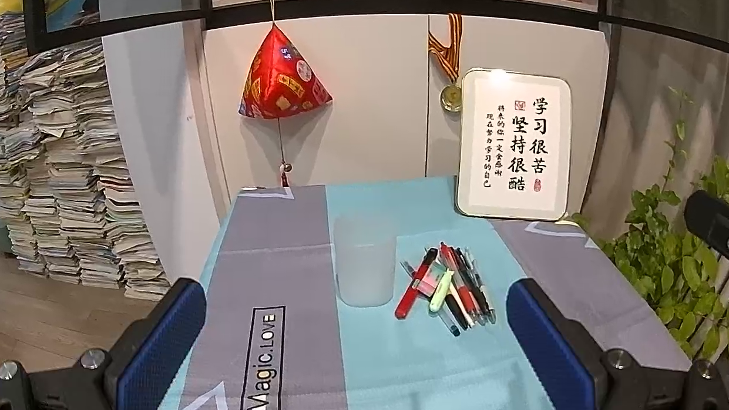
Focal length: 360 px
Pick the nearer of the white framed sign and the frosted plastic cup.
The white framed sign and the frosted plastic cup differ in depth, and the closer of them is the frosted plastic cup.
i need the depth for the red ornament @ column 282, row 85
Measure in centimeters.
The camera's distance to the red ornament @ column 282, row 85 comes out to 66.7 cm.
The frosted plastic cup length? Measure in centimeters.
The length of the frosted plastic cup is about 11.0 cm.
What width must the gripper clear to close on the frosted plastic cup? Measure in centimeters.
The frosted plastic cup measures 6.7 cm across.
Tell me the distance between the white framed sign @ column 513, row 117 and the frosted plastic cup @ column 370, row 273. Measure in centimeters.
Straight-line distance, the white framed sign @ column 513, row 117 to the frosted plastic cup @ column 370, row 273: 35.8 cm.
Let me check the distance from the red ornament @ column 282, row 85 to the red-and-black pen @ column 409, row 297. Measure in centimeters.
The red ornament @ column 282, row 85 and the red-and-black pen @ column 409, row 297 are 46.1 cm apart.
